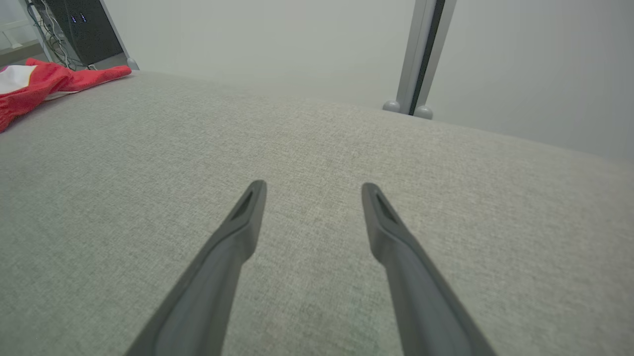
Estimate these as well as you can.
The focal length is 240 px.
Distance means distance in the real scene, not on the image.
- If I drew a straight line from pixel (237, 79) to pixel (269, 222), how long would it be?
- It comes to 67.4 cm.
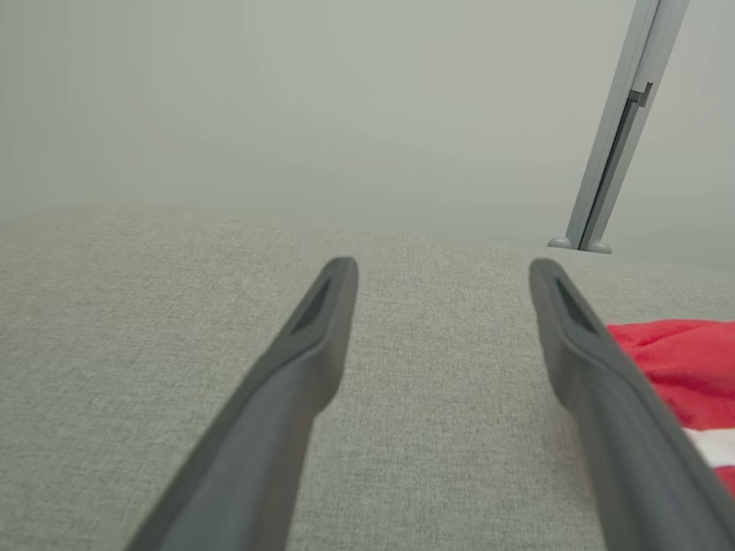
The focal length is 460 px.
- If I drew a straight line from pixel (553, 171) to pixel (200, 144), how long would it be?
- It comes to 53.9 cm.
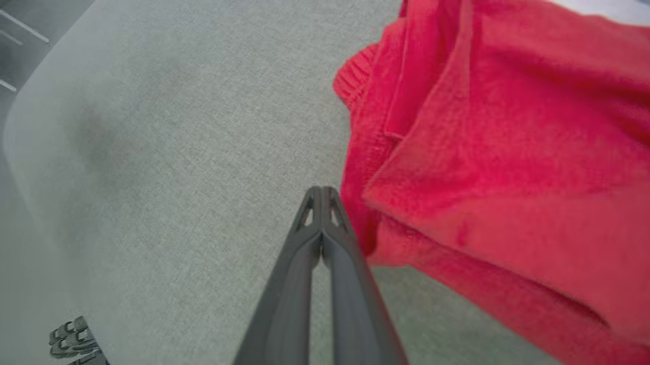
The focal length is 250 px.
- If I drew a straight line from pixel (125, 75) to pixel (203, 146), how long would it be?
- It comes to 14.9 cm.
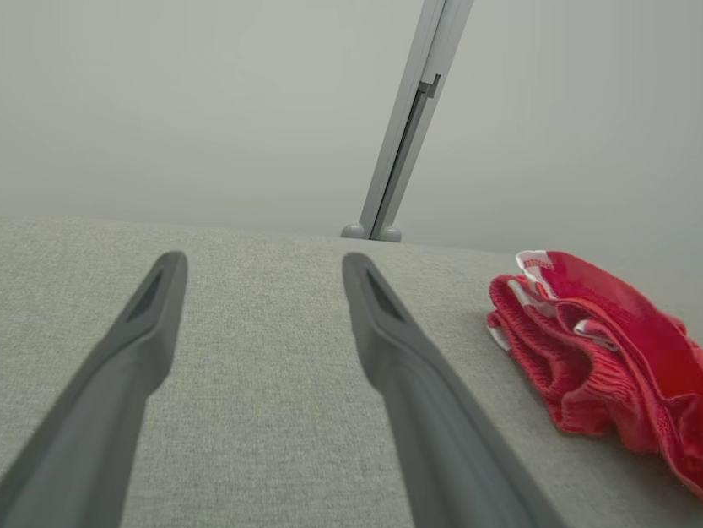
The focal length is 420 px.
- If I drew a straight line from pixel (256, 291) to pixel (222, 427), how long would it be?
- It comes to 11.9 cm.
